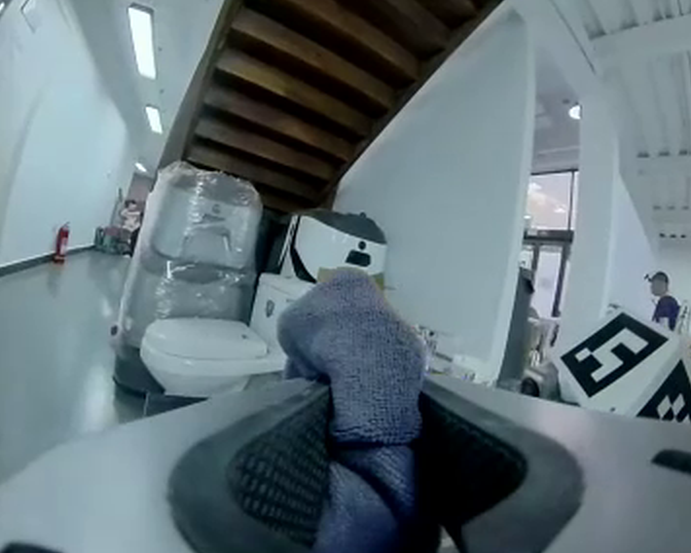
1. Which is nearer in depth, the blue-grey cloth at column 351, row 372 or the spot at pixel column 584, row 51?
The blue-grey cloth at column 351, row 372.
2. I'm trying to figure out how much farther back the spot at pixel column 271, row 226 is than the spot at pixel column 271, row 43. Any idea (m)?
About 0.61 m.
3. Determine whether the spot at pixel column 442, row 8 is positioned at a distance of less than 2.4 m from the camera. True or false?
True.
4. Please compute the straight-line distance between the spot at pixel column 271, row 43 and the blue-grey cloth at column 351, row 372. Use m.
About 1.87 m.
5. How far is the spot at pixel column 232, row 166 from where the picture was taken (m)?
About 2.18 m.
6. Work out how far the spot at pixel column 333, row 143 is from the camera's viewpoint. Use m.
About 2.10 m.
